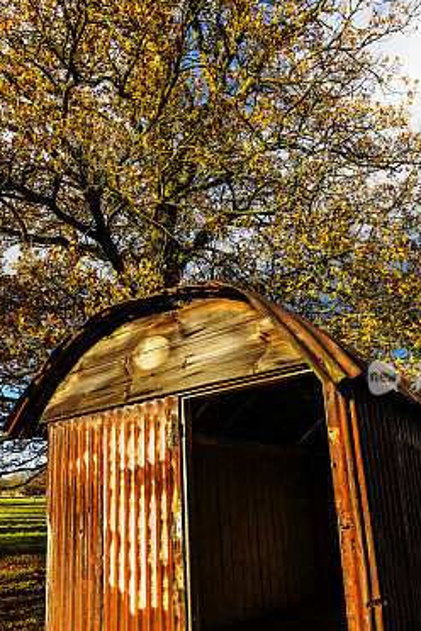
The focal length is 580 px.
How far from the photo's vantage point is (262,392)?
10330 millimetres

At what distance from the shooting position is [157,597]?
233 inches

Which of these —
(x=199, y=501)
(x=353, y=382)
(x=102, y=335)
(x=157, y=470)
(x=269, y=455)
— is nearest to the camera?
(x=353, y=382)

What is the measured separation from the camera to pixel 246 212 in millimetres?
12474

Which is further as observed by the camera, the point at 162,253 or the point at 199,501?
the point at 162,253

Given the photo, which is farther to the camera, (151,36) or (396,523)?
(151,36)

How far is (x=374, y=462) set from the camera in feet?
16.9

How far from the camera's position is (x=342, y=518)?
15.3 feet

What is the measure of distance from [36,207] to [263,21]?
646 cm

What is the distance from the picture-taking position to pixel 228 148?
12296 millimetres

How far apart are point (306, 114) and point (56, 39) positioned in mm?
5534

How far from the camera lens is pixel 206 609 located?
31.0ft

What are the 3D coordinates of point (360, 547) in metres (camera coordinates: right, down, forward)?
(1.21, 1.90, 4.58)

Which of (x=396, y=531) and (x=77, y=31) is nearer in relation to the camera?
(x=396, y=531)

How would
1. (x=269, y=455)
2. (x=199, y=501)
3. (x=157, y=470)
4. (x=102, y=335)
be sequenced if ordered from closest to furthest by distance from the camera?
(x=157, y=470)
(x=102, y=335)
(x=199, y=501)
(x=269, y=455)

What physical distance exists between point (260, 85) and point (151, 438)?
32.1ft

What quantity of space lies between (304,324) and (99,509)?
11.2 ft

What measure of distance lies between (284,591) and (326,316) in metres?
5.81

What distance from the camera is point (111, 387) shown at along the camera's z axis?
719cm

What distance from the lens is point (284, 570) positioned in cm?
1180

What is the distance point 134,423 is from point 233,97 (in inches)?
332

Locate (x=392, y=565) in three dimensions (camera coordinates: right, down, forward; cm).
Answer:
(161, 224, 501)

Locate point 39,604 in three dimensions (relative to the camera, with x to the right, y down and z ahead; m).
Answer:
(-5.28, 9.00, 16.79)
